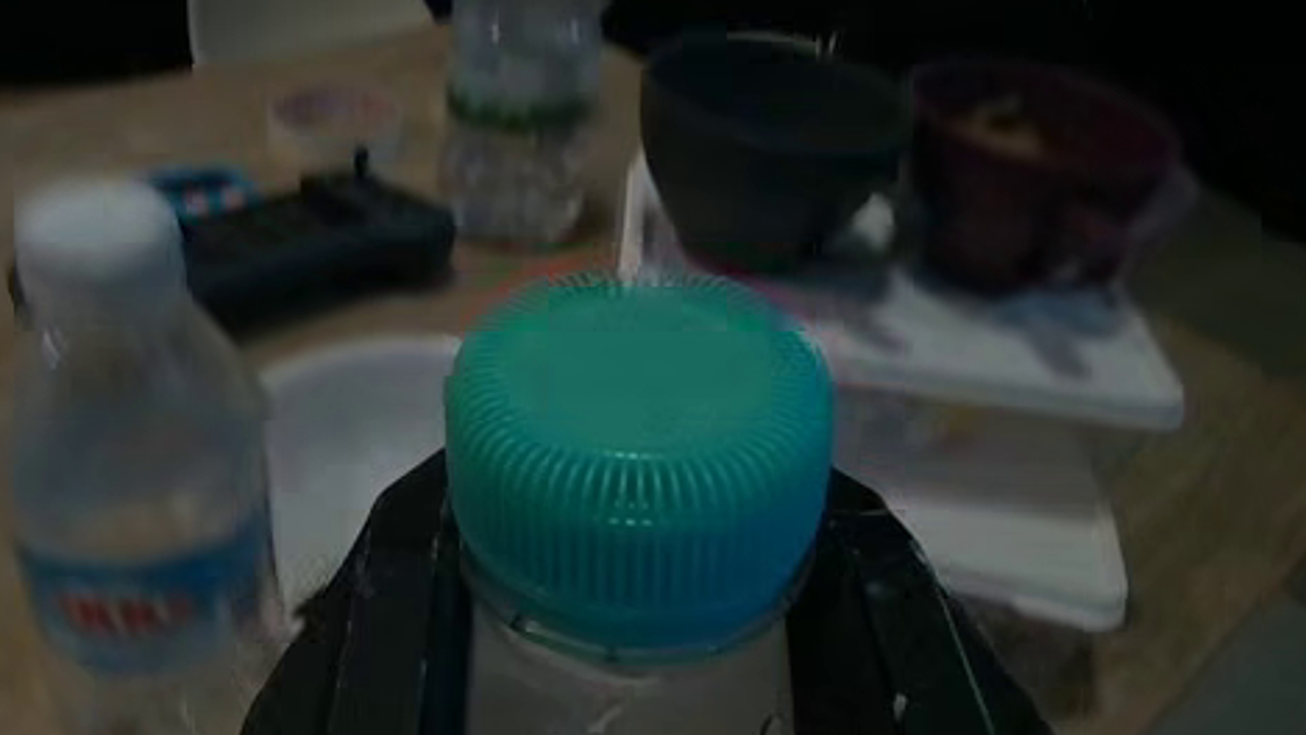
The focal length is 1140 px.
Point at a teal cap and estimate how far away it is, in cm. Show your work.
Pixel: (639, 446)
Endpoints: (452, 471), (828, 471)
Size in the image = 828 − 452 = 376 px
Actual size ≈ 2.6 cm
Depth = focal length × actual size ÷ size in the image = 1140 × 2.6 ÷ 376 = 7.9 cm
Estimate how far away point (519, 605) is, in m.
0.08
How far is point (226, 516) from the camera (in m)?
0.24
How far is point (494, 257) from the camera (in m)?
0.61
